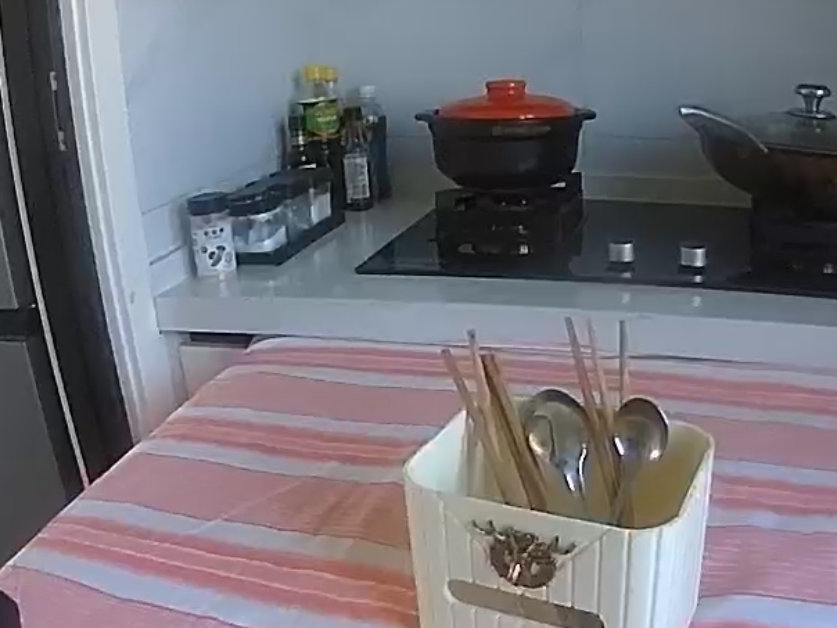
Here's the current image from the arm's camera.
Where would you grab the wok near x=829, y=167, its right or left side, to pull it in toward the middle of the image?
left
Relative to the wok, is steering to the right a move away from or toward it?
toward
